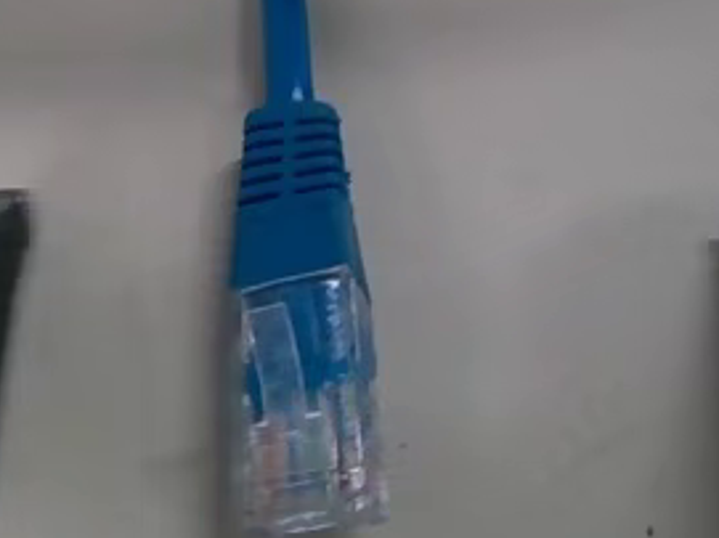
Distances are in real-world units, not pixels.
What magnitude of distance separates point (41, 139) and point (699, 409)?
0.227ft

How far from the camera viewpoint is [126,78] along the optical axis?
0.107 meters

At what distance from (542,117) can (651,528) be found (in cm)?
4.1

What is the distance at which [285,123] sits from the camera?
9.9 centimetres

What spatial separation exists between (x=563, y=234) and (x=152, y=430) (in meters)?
0.044

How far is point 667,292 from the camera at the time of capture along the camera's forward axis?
104mm

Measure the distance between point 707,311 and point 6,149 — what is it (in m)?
0.071

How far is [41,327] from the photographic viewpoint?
0.324 feet

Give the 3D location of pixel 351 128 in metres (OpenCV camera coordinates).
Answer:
(-0.001, -0.014, 0.106)

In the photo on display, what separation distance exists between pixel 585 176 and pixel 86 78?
2.06 inches

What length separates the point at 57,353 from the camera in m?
0.098

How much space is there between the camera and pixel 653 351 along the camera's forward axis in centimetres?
10.2

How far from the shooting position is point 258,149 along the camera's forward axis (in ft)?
0.324

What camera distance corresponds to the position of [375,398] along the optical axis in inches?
3.92

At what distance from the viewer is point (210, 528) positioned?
9.5cm

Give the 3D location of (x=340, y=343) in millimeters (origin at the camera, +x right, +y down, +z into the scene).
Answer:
(-2, 6, 90)

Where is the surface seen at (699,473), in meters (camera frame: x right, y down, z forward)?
(0.031, 0.018, 0.100)
